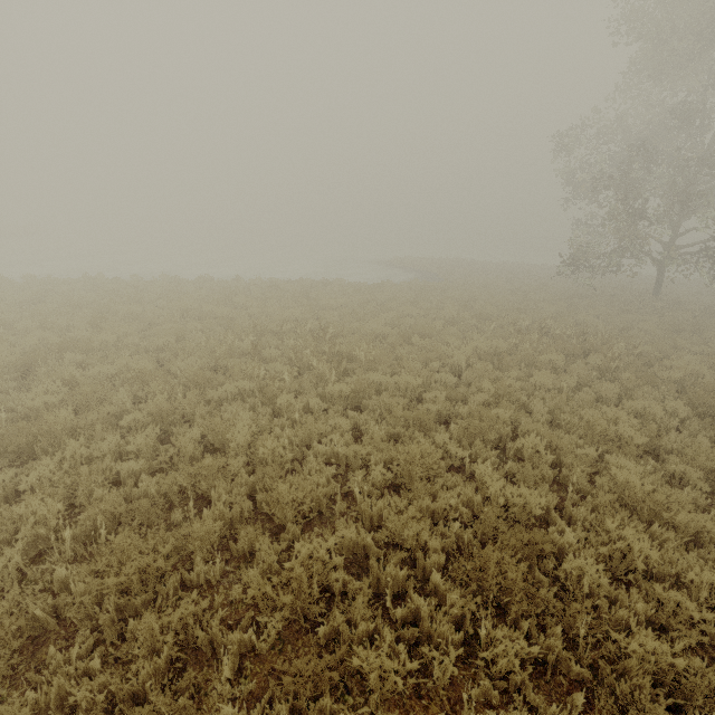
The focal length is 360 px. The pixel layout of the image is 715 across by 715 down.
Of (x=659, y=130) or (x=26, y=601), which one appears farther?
(x=659, y=130)

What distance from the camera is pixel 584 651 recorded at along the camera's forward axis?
373cm

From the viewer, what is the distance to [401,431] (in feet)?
22.8

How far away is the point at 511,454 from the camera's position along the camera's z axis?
6.75 metres

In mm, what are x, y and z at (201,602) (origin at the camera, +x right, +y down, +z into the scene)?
(-1566, 2464, 3592)

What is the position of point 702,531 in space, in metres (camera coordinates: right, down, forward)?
(4.78, 2.41, 4.96)

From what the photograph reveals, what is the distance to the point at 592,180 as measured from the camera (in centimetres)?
2095

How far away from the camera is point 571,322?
14.9m

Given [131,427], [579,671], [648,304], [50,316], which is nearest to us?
[579,671]

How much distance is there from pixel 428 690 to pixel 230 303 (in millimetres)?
15106

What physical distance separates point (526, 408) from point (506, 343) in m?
3.29

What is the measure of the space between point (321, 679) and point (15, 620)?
2.90 metres

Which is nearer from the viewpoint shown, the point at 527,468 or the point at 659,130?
the point at 527,468

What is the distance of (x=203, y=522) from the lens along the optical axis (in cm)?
468

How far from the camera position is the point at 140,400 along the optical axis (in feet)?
24.7

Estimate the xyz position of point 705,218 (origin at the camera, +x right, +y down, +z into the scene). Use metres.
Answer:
(16.03, -6.41, 16.47)

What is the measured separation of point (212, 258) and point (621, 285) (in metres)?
34.7

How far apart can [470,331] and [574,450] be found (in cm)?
708

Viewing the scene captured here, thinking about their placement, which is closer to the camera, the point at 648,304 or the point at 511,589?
the point at 511,589

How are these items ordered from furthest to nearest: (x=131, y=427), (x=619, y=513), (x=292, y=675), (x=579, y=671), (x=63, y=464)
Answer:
(x=131, y=427) > (x=63, y=464) > (x=619, y=513) > (x=579, y=671) > (x=292, y=675)

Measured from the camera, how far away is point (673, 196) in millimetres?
17375
